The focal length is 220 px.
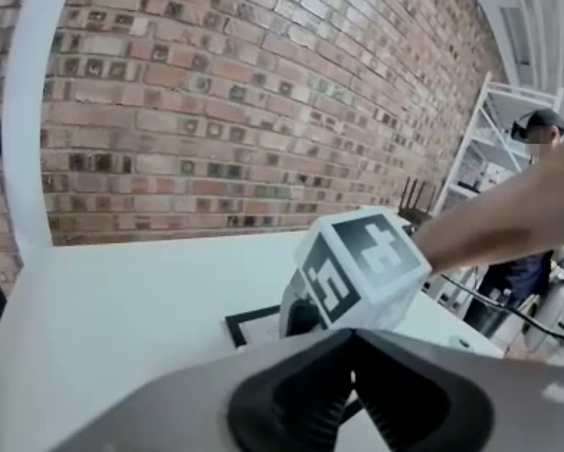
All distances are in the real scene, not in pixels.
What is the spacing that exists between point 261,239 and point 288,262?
11.0 centimetres

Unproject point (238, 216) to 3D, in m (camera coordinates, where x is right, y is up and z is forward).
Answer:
(-0.167, 0.035, 0.841)

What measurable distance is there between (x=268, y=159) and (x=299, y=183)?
18.6cm

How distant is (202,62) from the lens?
546 mm

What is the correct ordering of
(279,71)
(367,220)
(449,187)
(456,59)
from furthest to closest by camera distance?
1. (449,187)
2. (456,59)
3. (279,71)
4. (367,220)

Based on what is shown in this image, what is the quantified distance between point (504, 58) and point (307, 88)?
2943 millimetres

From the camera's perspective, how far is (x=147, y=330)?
27.5 cm

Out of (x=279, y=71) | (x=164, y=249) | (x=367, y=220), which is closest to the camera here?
(x=367, y=220)

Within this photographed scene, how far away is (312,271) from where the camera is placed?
0.496 feet

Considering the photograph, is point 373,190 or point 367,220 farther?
point 373,190

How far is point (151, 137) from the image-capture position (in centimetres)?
58.5

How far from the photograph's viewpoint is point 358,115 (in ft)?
2.930

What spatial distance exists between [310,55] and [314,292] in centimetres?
83.8

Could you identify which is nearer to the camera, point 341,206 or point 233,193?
point 233,193

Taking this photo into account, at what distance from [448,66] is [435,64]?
0.695ft

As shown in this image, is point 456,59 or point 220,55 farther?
point 456,59

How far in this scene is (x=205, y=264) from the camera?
43.2cm

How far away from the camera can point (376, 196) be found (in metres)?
1.226

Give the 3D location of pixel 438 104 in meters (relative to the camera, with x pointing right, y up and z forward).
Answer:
(1.043, 0.876, 1.131)

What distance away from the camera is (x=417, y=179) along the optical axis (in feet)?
4.564

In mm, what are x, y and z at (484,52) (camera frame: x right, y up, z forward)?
(1767, 1691, 1113)

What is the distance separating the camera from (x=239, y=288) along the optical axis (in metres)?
0.388

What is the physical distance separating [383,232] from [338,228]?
0.033 m
